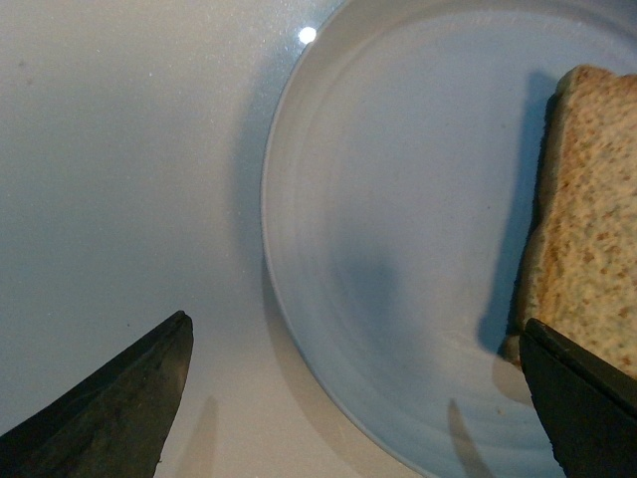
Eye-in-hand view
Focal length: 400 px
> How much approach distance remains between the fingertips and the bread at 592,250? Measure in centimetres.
about 3.4 cm
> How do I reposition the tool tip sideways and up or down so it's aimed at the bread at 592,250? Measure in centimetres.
right 8.2 cm and up 0.3 cm
